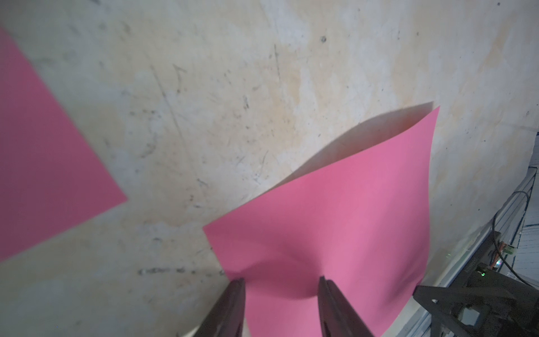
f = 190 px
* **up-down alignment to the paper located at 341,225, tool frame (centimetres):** 1.0 up
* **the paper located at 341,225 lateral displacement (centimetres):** 4.2 right
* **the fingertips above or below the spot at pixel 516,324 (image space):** above
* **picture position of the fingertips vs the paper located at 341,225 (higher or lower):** lower
